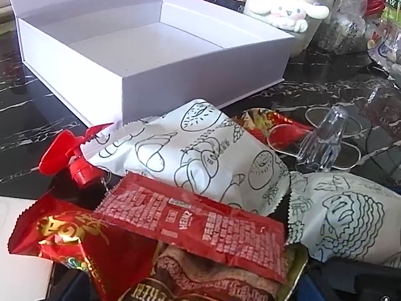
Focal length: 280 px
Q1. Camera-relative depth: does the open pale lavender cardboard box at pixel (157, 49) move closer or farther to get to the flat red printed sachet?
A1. closer

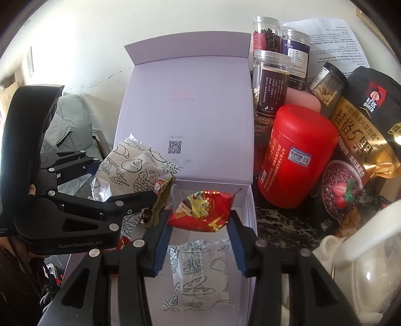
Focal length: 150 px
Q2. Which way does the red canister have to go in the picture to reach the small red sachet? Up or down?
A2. down

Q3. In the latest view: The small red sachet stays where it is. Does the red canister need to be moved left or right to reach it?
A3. left

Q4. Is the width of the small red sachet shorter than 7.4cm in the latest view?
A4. yes

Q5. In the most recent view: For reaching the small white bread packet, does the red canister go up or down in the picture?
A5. down

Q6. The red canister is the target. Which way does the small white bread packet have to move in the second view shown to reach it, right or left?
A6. right

